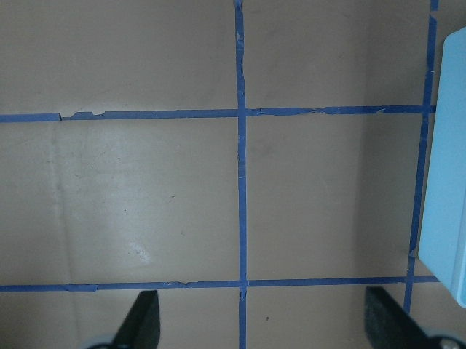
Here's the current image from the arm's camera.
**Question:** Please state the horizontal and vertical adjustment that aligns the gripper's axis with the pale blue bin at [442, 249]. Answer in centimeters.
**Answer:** right: 24.3cm, down: 6.2cm

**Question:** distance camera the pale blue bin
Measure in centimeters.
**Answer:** 41.5cm

